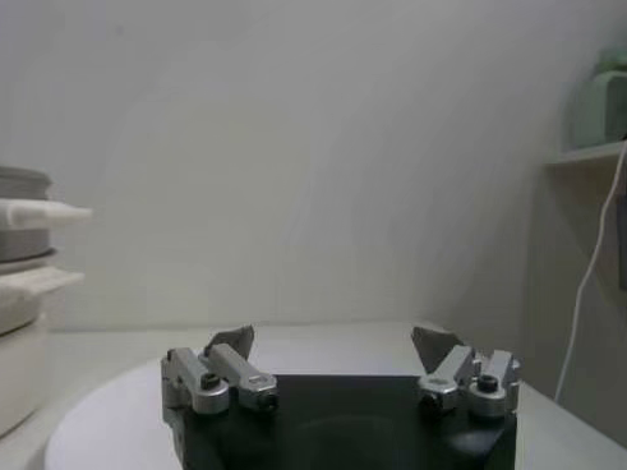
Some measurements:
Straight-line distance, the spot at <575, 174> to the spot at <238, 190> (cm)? 57.3 centimeters
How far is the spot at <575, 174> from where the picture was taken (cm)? 72.3 centimeters
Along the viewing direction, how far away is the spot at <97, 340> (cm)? 61.3 centimeters
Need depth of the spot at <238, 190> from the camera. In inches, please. 26.4 inches
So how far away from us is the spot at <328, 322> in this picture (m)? 0.696 meters
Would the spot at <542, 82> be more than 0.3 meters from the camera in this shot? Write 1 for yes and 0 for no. 1
